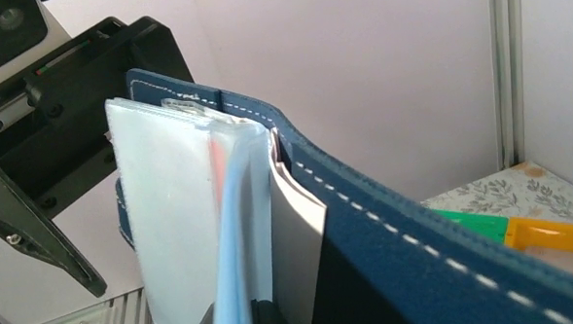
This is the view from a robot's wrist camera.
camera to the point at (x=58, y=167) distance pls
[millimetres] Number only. 202
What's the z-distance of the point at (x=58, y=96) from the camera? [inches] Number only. 7
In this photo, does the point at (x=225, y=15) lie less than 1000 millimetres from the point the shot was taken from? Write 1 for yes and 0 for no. 1
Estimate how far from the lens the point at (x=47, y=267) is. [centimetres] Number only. 71
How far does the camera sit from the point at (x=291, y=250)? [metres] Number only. 0.10
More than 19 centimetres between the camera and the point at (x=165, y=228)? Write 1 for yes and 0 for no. 0
